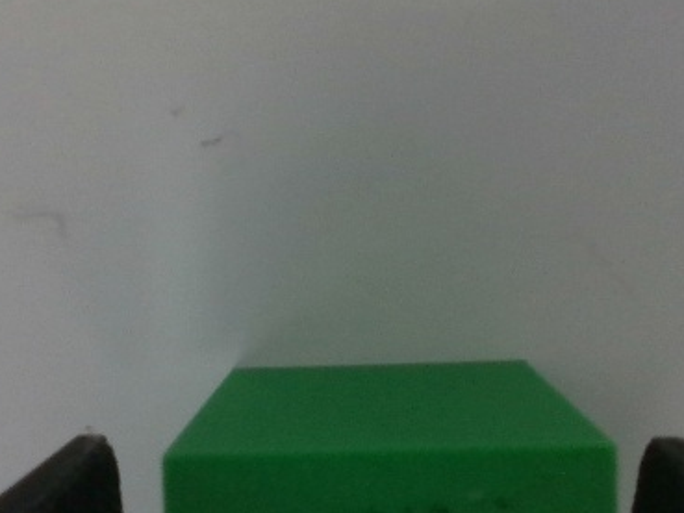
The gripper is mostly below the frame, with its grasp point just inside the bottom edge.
**The green cube: lateral and vertical shift needed to align the TCP?**
0.001 m right and 0.013 m up

